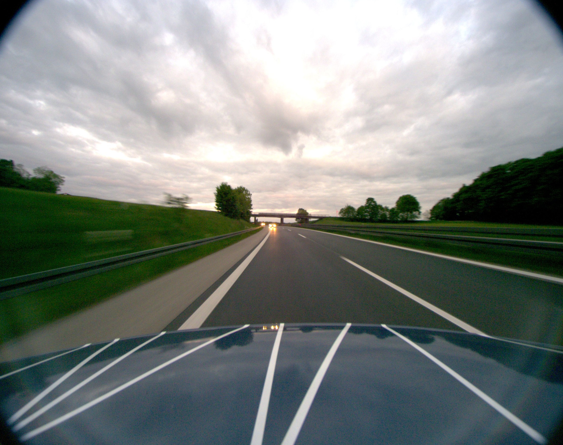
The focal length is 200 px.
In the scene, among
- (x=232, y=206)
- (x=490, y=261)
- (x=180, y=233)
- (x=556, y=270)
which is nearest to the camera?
(x=556, y=270)

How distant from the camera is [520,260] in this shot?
265 inches

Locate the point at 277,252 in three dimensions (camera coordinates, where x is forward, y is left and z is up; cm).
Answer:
(1089, 27, -155)

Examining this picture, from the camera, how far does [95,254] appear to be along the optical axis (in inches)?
300

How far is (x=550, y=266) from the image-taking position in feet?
19.5

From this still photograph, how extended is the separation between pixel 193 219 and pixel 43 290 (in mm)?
19554

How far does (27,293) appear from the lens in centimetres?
323

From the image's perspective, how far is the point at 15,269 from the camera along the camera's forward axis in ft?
17.2

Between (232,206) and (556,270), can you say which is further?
(232,206)

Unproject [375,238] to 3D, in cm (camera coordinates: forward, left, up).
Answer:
(1624, -766, -112)

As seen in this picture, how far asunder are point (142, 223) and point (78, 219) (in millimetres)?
3623

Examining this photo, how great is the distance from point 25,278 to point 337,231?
28237 mm

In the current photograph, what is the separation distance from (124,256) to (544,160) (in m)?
134

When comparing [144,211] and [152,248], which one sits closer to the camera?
[152,248]

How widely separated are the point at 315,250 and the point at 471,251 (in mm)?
6684

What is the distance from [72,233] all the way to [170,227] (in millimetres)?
6745

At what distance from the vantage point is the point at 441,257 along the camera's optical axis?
8.40 m

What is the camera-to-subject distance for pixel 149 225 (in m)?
13.1

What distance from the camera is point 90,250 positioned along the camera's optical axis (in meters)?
7.63

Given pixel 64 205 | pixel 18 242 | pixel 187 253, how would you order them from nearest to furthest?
pixel 18 242, pixel 187 253, pixel 64 205

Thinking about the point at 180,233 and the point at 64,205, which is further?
the point at 180,233

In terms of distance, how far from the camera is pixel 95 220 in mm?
10094

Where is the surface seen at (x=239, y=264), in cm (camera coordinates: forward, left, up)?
(805, 178, -163)
